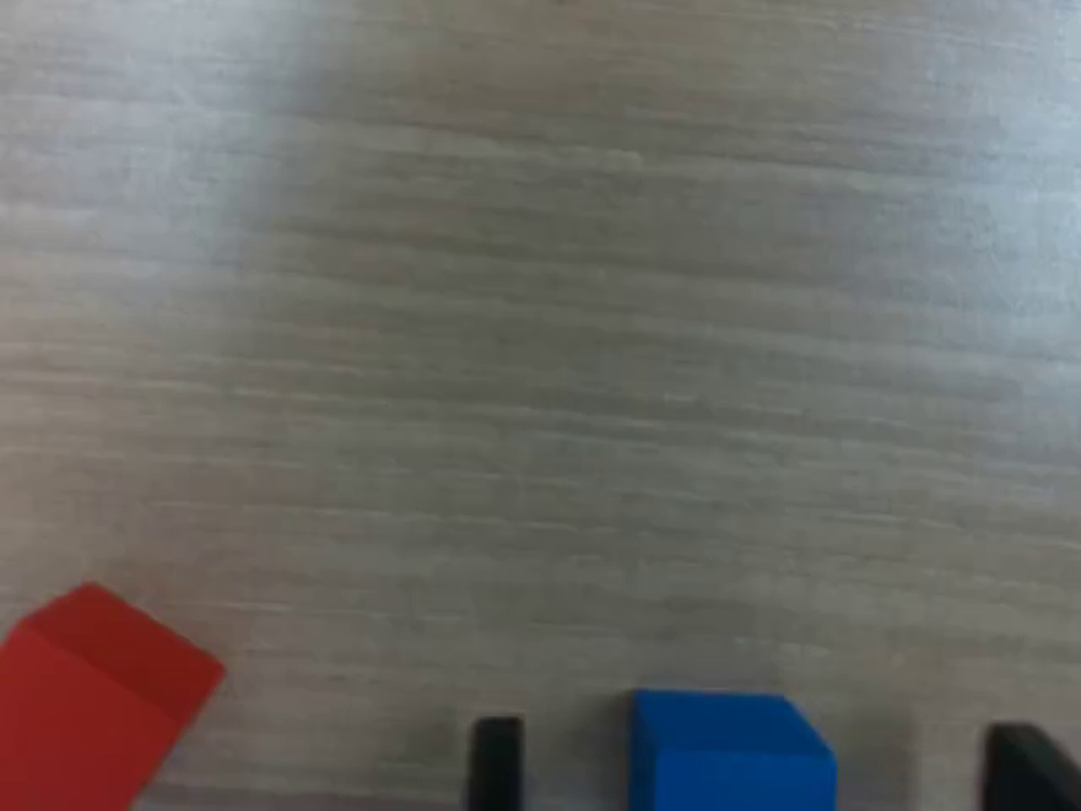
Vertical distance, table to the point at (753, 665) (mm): 0
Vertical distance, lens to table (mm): 164
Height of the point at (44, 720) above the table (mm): 27
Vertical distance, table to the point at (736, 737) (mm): 18
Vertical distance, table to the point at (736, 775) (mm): 24
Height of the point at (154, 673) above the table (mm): 17
